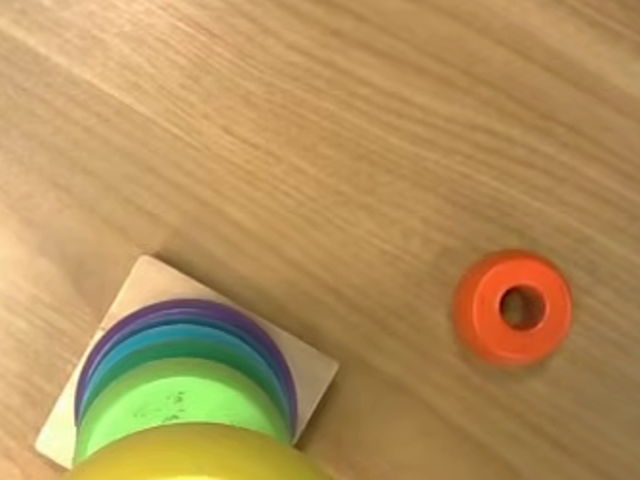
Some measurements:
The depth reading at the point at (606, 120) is 318mm.
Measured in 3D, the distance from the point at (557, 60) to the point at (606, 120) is 31mm.
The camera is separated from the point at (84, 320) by 279mm.
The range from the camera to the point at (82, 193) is 282mm.
